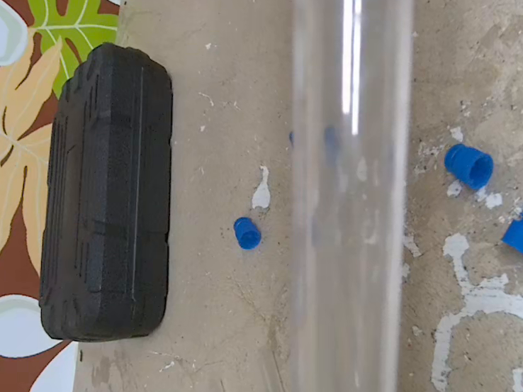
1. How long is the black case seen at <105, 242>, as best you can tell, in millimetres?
242 millimetres
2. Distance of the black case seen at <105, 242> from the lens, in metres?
0.387 metres
